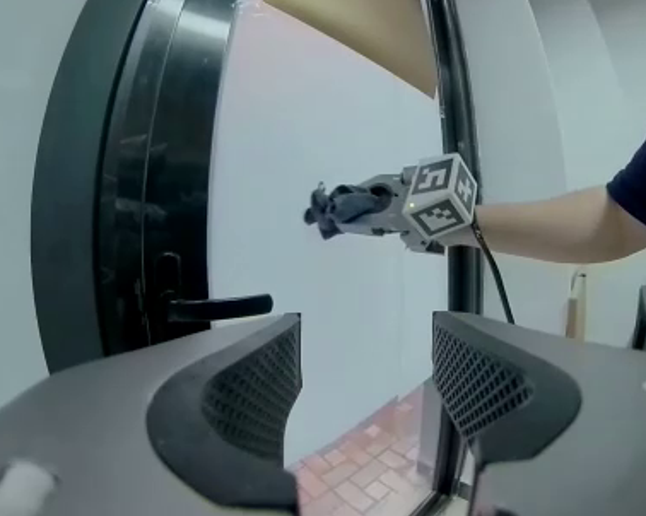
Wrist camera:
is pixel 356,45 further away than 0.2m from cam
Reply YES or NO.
YES
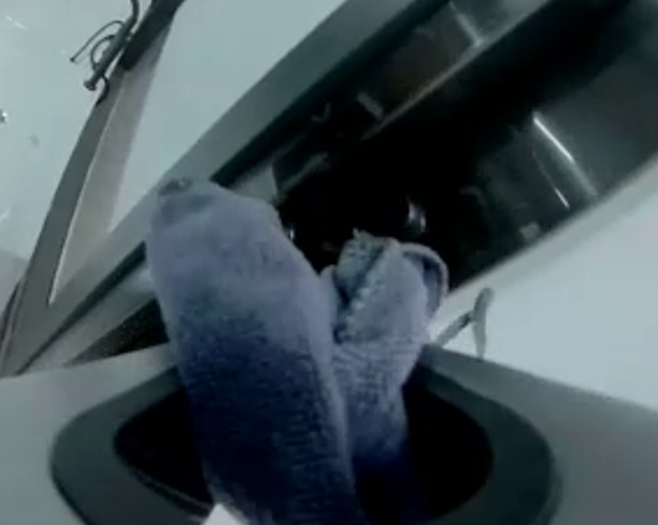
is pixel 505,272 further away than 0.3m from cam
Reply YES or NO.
NO
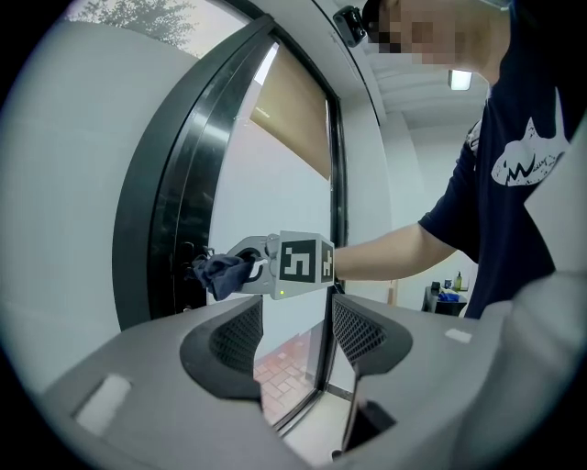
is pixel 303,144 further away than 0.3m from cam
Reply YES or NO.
YES
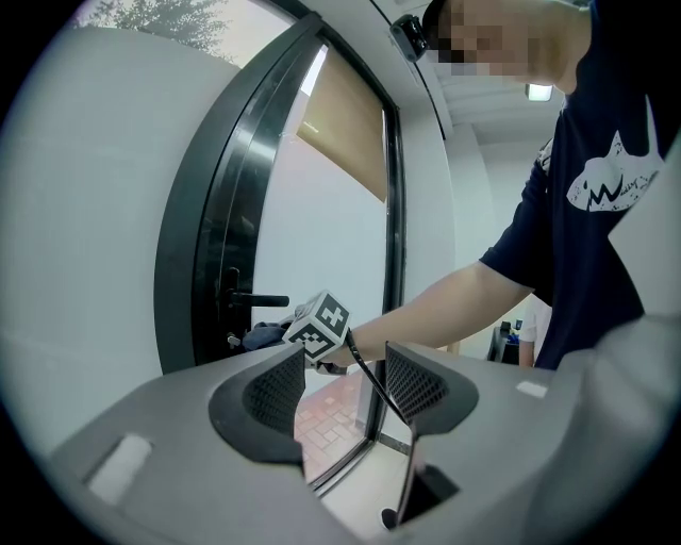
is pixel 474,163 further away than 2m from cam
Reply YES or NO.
NO
